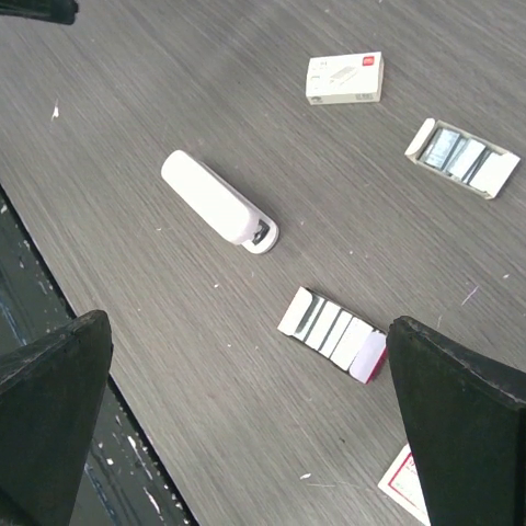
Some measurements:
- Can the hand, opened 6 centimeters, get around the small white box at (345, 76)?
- Yep
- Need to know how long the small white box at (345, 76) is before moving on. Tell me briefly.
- Roughly 5.7 centimeters at its longest.
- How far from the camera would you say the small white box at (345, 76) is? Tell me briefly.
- About 34.8 centimeters from the camera.
